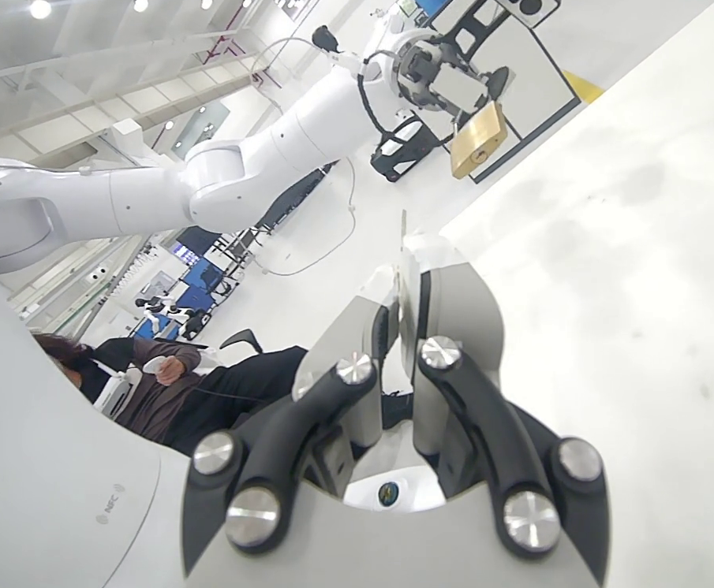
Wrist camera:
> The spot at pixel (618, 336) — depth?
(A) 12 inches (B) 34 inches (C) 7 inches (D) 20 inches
A
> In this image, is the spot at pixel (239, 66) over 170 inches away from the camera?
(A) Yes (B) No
A
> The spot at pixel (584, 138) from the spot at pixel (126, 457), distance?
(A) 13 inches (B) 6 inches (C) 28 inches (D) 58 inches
C
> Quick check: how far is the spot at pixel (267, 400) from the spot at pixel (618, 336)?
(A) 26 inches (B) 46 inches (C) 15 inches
B
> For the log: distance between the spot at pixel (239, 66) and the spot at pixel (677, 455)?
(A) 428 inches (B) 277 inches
B
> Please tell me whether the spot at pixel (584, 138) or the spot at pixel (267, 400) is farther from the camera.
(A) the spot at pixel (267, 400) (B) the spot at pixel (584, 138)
A
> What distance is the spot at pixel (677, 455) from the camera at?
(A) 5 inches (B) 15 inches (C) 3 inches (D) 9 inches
D
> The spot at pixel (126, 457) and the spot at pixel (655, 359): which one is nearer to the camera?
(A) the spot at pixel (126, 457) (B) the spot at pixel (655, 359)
B
